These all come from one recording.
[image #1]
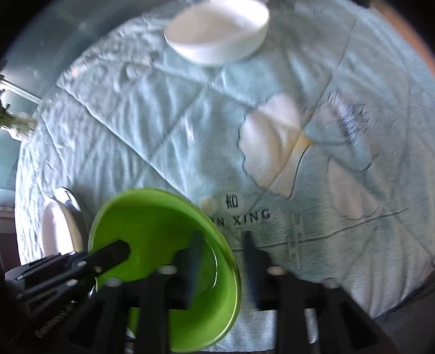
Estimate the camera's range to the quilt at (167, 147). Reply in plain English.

Looks like 17.1 cm.

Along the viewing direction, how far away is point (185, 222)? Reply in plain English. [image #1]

That's 13.9 cm.

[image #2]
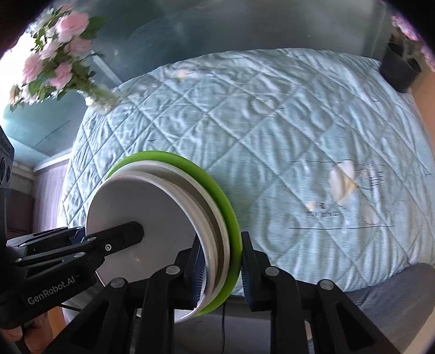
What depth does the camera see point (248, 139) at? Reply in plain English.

I'd say 34.6 cm.

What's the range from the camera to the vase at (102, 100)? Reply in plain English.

48.1 cm.

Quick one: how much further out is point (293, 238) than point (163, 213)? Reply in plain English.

14.5 cm behind.

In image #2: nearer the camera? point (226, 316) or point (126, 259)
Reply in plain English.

Going with point (126, 259).

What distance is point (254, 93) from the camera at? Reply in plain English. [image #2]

37.8 cm or so.

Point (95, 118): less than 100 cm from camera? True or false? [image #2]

true

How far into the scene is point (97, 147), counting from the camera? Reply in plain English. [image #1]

Roughly 20.4 cm.

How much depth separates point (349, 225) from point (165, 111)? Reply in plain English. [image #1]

About 6.5 cm.

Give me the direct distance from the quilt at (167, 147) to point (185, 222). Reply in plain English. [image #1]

It comes to 7.5 cm.

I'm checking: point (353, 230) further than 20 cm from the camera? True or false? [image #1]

false

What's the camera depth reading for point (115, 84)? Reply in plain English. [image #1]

Looks like 22.1 cm.

